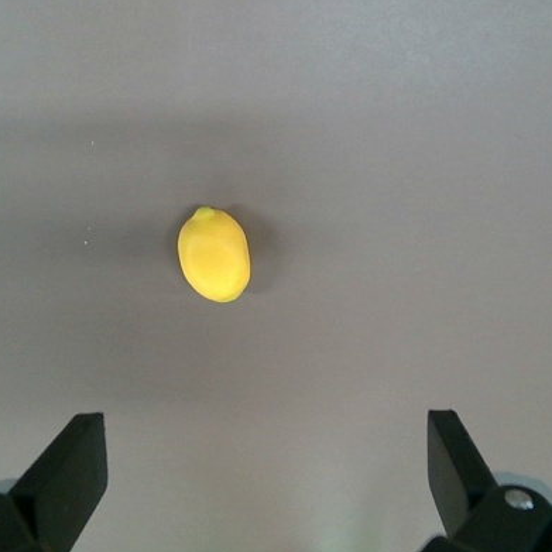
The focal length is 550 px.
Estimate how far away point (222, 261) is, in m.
0.484
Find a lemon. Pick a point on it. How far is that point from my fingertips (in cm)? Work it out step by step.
Where the fingertips would meet: at (266, 421), depth ≈ 16.4 cm
Lemon: at (212, 247), depth ≈ 48.1 cm
Forward = object depth - fingertip depth = 48.1 - 16.4 = 31.7 cm
Right of the fingertips ≈ -6.9 cm
Down from the fingertips ≈ -3.7 cm
Straight-line distance = √(forward² + right² + down²) = √(31.7² + (-6.9)² + (-3.7)²) = 32.7 cm
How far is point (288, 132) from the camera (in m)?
0.505
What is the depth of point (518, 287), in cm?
54.8
